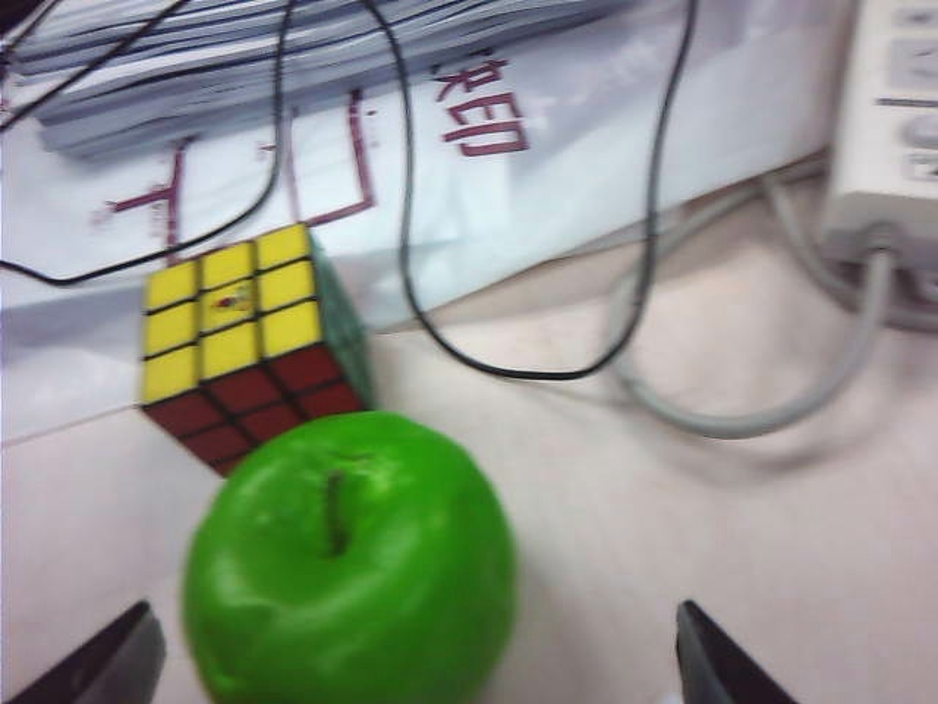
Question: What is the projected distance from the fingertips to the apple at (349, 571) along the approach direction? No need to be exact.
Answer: 3 cm

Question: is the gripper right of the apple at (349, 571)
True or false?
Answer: true

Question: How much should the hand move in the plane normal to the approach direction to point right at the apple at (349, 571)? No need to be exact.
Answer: left by 2 cm, down by 3 cm

